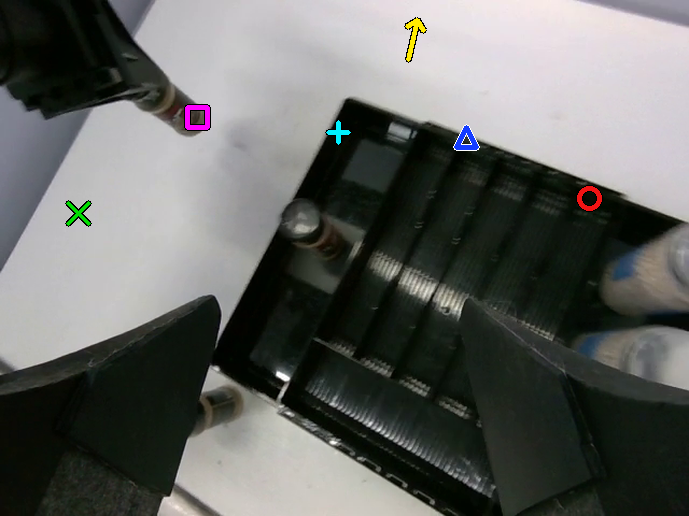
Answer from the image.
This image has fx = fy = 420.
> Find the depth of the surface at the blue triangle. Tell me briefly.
Maybe 0.425 metres.
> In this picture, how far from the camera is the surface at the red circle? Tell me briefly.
Around 0.403 metres.
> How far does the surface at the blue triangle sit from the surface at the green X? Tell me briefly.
Looks like 0.502 metres.
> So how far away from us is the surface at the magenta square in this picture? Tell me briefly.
Looks like 0.429 metres.
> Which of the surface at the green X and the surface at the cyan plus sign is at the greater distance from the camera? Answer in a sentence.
The surface at the green X is further.
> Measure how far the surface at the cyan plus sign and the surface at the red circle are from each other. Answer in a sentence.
That's roughly 0.263 metres.
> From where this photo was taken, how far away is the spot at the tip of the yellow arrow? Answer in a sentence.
I'd say 0.513 metres.
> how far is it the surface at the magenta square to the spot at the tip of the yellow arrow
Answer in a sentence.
The distance is about 0.291 metres.
